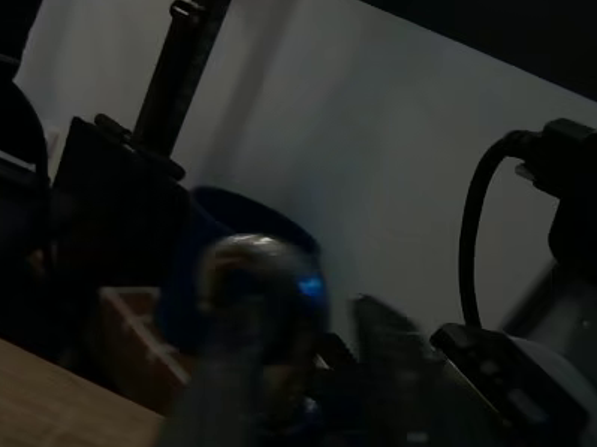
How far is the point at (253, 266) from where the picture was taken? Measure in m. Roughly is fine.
About 0.10 m.
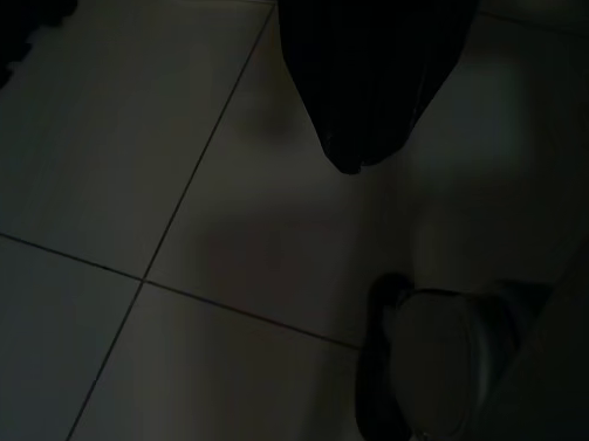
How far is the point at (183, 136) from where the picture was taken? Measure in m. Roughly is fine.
About 0.69 m.
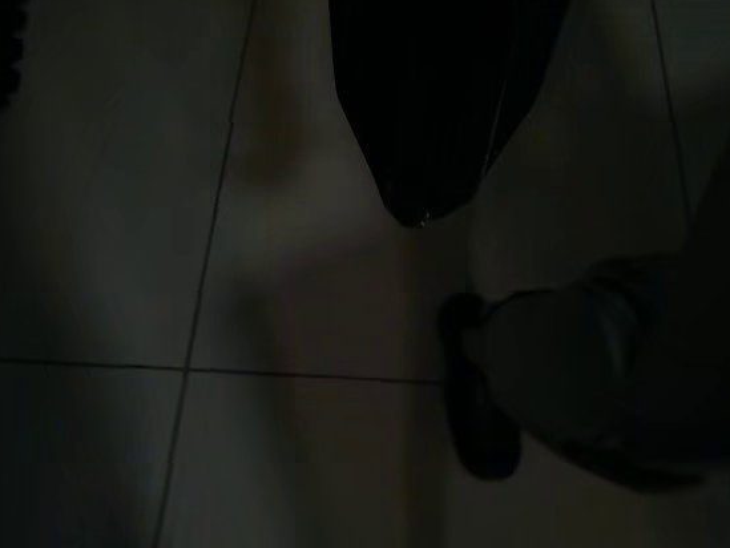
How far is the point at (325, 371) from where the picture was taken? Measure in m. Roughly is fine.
About 0.59 m.
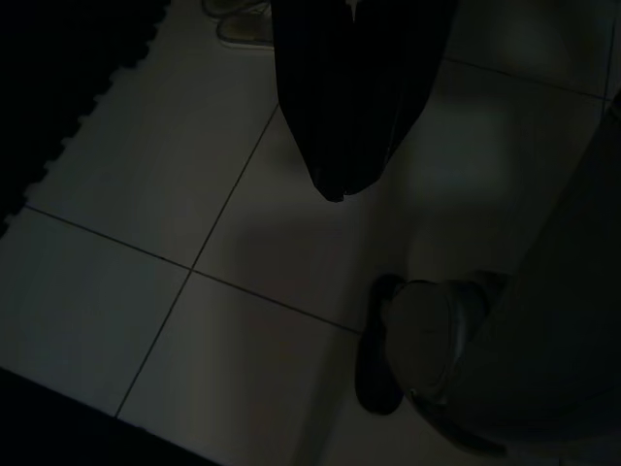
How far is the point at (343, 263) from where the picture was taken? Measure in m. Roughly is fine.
About 0.62 m.
